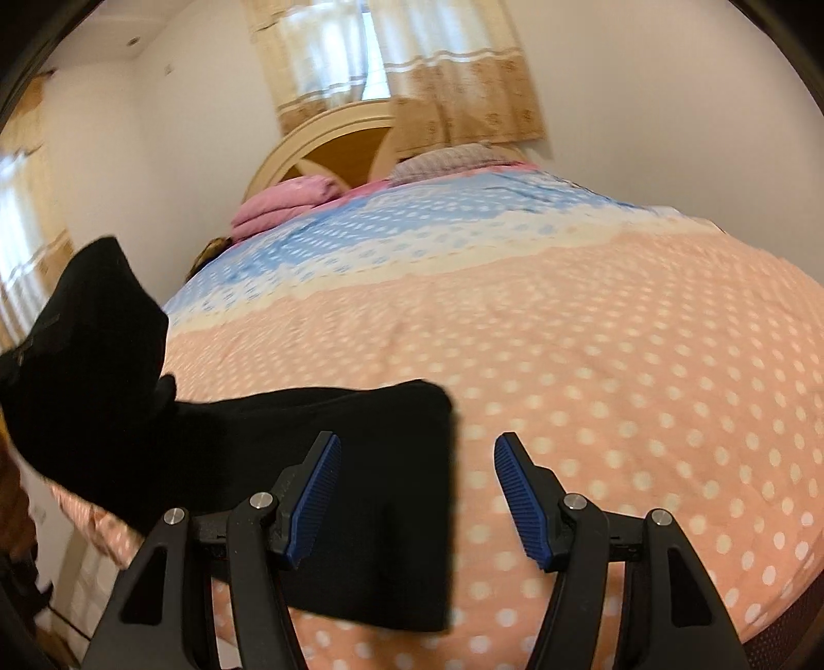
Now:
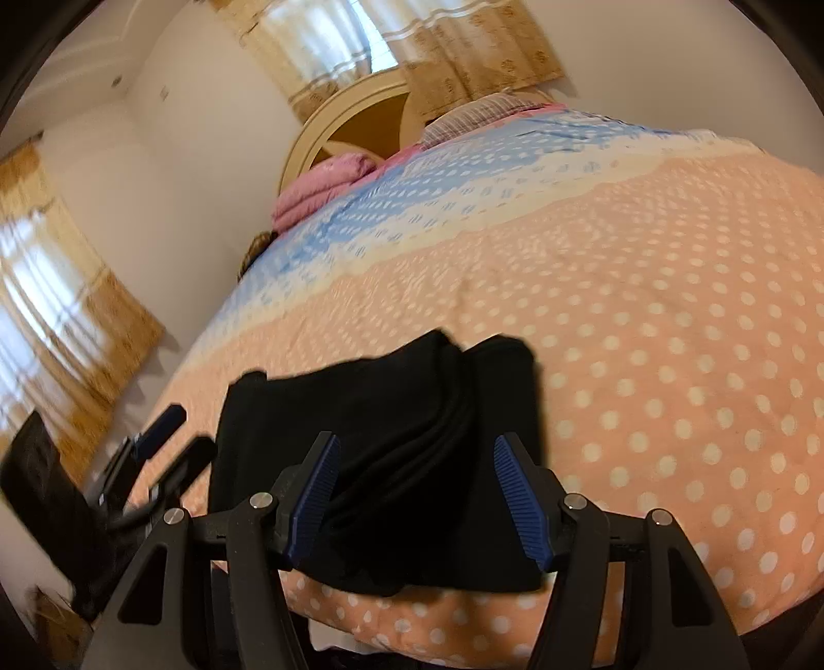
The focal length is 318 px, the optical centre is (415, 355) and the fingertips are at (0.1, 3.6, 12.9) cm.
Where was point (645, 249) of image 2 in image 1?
[583, 315]
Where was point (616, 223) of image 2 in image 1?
[559, 287]
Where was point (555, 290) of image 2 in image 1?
[487, 344]
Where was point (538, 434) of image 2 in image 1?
[449, 481]
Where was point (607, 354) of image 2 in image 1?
[528, 412]
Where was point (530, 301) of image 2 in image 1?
[460, 351]
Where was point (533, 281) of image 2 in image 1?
[466, 332]
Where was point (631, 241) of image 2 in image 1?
[571, 306]
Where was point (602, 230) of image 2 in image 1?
[544, 291]
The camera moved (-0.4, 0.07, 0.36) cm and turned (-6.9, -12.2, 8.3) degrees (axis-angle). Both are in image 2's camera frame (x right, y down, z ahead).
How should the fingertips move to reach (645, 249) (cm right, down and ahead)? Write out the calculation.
In image 1: (583, 315)
Lens distortion: too large to triangulate
Estimated depth ~ 17.5 cm
Right of the camera ~ 16.5 cm
Down from the camera ~ -7.6 cm
From the fingertips = (right, down, depth) - fingertips = (16.5, -7.6, 17.5) - (0.1, 3.6, 12.9) = (16.4, -11.2, 4.6) cm
Between the fingers? no
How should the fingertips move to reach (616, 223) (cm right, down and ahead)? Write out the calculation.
In image 1: (559, 287)
Lens distortion: too large to triangulate
Estimated depth ~ 22.2 cm
Right of the camera ~ 17.8 cm
Down from the camera ~ -11.6 cm
From the fingertips = (right, down, depth) - fingertips = (17.8, -11.6, 22.2) - (0.1, 3.6, 12.9) = (17.7, -15.2, 9.3) cm
Between the fingers? no
